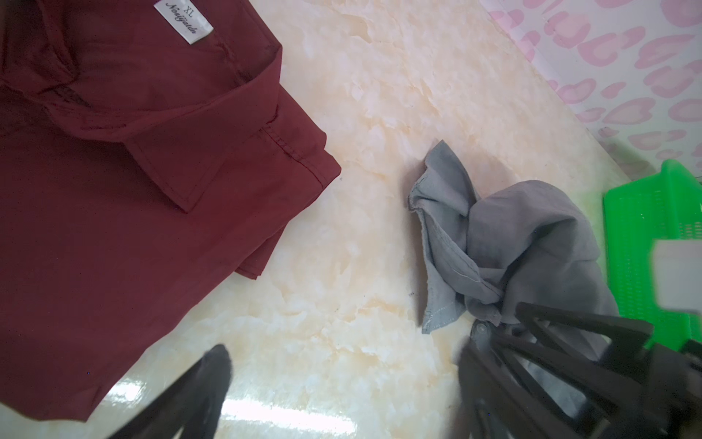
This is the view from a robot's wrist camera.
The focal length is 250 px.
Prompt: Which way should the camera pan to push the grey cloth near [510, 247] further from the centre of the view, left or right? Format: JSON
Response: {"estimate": "left"}

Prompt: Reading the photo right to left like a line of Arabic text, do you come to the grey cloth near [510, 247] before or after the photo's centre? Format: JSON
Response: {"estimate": "before"}

